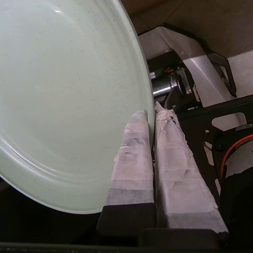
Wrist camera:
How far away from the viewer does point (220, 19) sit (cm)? approximately 90.6 cm
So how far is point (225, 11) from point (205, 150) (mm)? approximately 826 mm
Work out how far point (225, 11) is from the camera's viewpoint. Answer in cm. approximately 88.7 cm
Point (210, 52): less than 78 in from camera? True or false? true
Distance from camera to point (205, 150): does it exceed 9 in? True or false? true
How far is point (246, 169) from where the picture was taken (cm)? approximately 19.5 cm
